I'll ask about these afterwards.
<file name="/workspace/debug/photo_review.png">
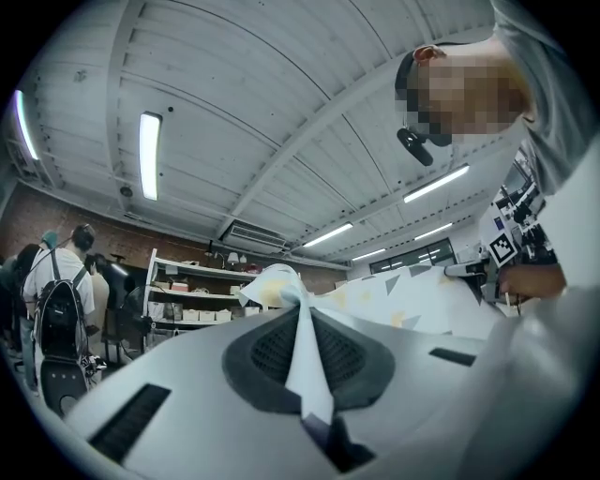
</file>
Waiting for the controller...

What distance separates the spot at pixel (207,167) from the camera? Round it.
1.5 metres
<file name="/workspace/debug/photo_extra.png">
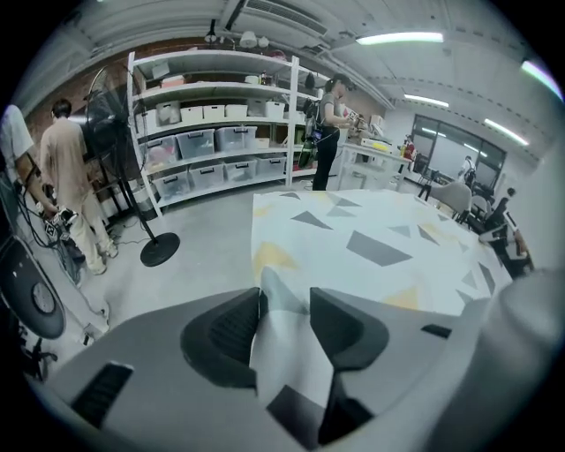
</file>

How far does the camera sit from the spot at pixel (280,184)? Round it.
2.2 metres
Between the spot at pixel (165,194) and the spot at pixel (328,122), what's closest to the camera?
the spot at pixel (328,122)
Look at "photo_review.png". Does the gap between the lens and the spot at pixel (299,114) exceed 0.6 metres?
yep
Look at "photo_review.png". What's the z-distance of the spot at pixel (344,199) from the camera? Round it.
2.4 metres
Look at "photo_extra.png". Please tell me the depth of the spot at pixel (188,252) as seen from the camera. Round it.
1.0 metres
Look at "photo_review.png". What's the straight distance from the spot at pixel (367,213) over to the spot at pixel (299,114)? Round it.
2.1 metres
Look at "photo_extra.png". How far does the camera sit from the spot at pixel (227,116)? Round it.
1.2 metres
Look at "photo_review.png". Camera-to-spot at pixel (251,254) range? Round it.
3.4 metres
